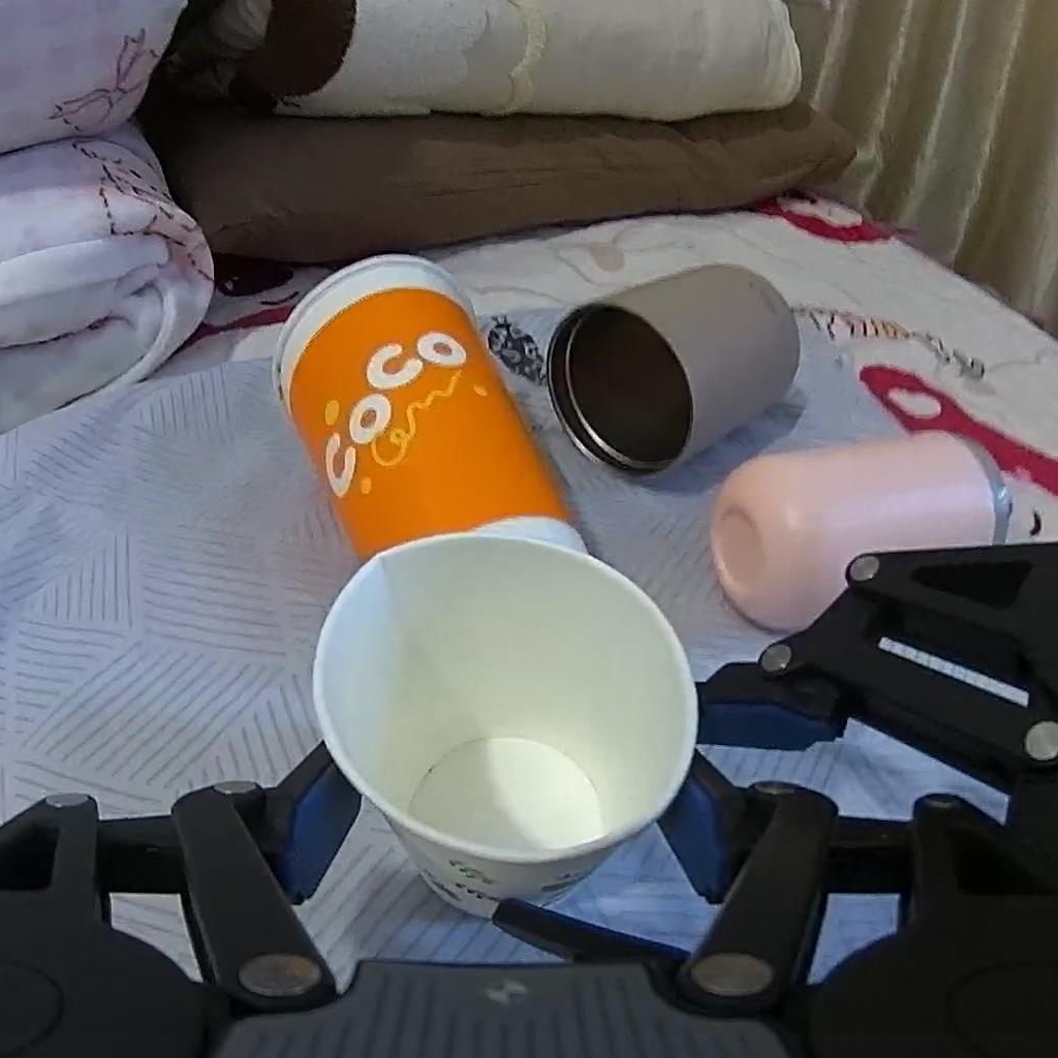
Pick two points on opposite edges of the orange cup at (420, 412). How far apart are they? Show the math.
Real size ≈ 6.6 cm
Opposite edges: (313, 464), (499, 375)
Apparent size = √((499 − 313)² + (464 − 375)²) = 206 px
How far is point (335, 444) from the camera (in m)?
0.23
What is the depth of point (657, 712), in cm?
13.2
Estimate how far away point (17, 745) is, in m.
0.20
